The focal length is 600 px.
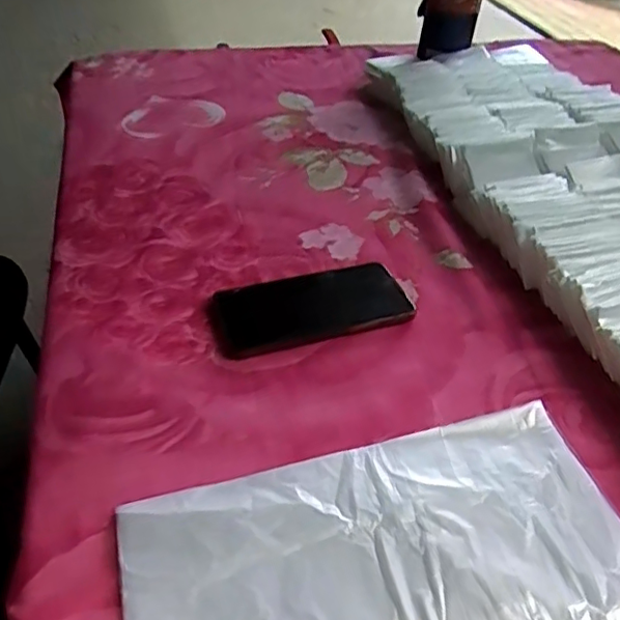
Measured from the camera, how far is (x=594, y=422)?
448 millimetres

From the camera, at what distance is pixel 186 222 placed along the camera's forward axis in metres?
0.593

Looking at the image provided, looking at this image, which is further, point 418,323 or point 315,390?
point 418,323

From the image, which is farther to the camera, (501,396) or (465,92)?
(465,92)

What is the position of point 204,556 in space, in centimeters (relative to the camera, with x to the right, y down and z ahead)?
(-6.2, 14.5, 35.2)

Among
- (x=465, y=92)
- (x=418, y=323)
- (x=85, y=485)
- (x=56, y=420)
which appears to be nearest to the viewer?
(x=85, y=485)

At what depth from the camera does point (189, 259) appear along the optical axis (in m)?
0.549

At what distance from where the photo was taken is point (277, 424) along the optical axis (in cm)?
42.7

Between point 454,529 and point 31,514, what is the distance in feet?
0.866

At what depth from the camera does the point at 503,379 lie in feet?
1.537

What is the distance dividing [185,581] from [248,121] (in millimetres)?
556

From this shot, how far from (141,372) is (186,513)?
128 millimetres

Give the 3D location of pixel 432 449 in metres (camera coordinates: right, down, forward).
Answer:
(0.085, 0.096, 0.414)

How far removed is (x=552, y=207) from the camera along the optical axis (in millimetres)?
564

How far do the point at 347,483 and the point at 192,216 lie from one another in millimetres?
326

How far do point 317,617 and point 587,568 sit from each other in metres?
0.162

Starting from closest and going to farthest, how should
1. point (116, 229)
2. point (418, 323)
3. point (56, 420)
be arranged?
point (56, 420) → point (418, 323) → point (116, 229)

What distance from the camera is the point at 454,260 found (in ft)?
1.856

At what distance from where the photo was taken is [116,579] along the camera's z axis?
344 mm

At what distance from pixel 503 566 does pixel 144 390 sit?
0.270 metres

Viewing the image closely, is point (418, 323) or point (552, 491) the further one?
point (418, 323)

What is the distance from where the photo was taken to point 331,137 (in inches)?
27.82

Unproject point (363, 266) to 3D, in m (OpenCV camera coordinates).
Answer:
(0.049, -0.040, 0.555)
